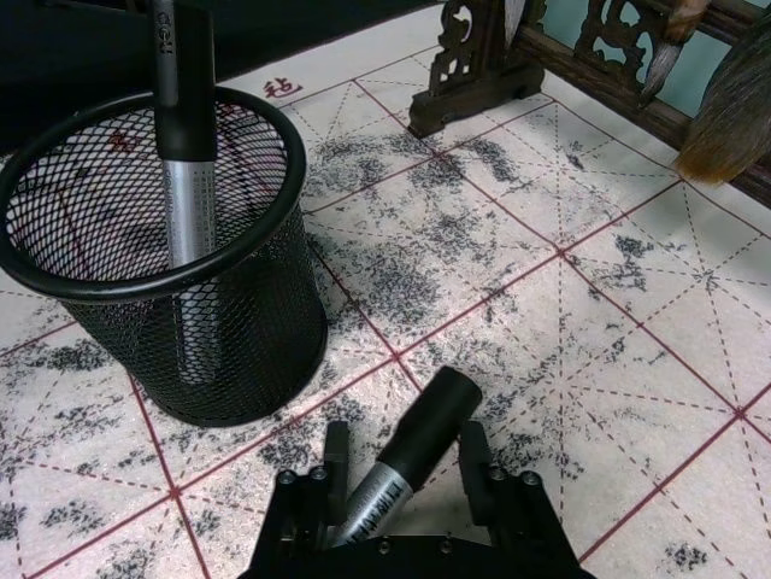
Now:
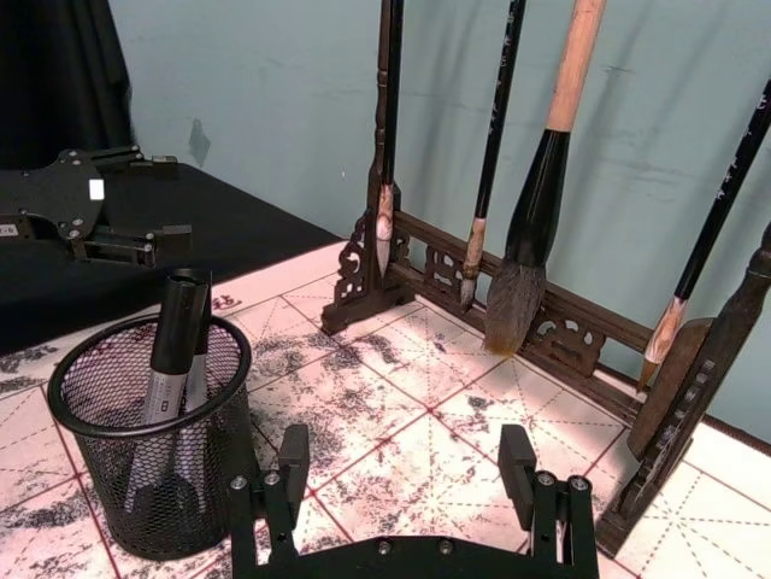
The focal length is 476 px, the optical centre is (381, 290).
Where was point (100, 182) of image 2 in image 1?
out of view
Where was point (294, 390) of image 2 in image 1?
[372, 212]
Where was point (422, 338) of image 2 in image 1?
[550, 147]
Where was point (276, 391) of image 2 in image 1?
[348, 212]
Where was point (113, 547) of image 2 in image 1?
[148, 402]
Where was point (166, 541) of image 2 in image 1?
[207, 408]
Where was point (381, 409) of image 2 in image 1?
[491, 246]
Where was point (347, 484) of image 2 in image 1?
[442, 348]
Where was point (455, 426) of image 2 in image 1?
[597, 278]
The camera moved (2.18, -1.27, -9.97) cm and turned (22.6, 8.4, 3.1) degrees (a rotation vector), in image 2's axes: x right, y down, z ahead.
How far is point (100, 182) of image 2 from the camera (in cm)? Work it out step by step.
In image 1: out of view, so can't triangulate
Depth ≈ 32.2 cm
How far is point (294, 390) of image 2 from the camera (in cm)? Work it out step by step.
In image 1: (372, 212)
Lens distortion: small
Corrected for the turn = (372, 212) rotated by (-22.6, -8.4, -3.1) degrees = (301, 406)
Disparity in y = 406 − 390 = 16 px
Pixels from centre = 406 − 290 = 116 px
Depth = (focal length × move down − pixels from centre × move ahead) ÷ disparity = (476 × (-1.27) − 116 × (-9.97)) ÷ 16 = (-604.52 − (-1156.52)) ÷ 16 = 552 ÷ 16 = 34.5 cm
